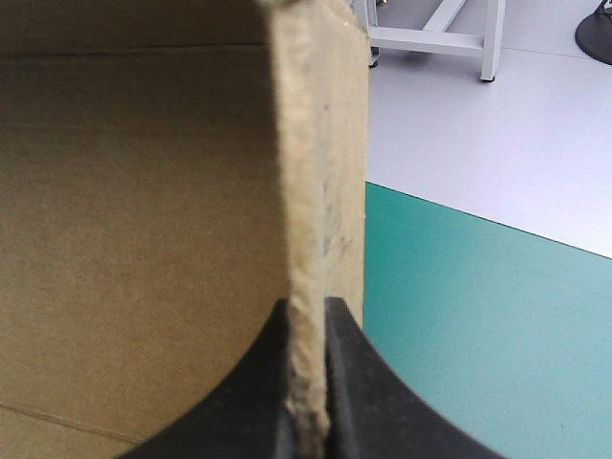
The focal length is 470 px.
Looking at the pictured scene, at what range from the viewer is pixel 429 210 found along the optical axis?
0.668m

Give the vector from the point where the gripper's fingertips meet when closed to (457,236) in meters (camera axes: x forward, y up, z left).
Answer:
(0.506, -0.007, -0.201)

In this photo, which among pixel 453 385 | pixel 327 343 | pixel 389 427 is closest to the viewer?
pixel 389 427

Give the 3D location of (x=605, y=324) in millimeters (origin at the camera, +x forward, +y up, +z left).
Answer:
(515, -127, -325)

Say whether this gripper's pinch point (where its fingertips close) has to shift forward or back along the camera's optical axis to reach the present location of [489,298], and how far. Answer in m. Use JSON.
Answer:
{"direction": "forward", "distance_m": 0.440}

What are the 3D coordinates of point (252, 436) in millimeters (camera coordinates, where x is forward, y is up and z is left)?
(64, -31, 7)

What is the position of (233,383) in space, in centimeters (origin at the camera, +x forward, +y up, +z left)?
(7.9, -2.9, 1.2)

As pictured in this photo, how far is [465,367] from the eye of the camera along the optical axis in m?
0.516

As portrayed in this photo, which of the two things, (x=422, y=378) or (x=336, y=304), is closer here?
(x=336, y=304)

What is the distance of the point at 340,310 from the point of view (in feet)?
0.357

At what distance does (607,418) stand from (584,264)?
0.178m

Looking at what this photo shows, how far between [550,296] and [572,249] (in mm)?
76

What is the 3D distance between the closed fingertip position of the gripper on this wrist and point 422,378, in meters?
0.443

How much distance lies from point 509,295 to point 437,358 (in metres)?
0.116

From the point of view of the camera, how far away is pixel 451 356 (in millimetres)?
527

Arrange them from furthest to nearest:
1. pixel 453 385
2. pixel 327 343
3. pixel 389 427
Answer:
pixel 453 385 > pixel 327 343 > pixel 389 427

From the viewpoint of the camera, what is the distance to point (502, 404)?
0.485 meters

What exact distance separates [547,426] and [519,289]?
15.3 cm

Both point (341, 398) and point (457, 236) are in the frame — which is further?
point (457, 236)

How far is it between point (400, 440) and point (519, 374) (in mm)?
507

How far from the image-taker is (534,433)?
0.462 m

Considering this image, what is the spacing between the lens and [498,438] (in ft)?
1.527

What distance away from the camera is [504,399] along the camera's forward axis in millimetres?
487

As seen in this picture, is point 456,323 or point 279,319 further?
point 456,323

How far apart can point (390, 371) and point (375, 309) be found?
51.2 cm

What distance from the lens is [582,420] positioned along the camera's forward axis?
1.510ft
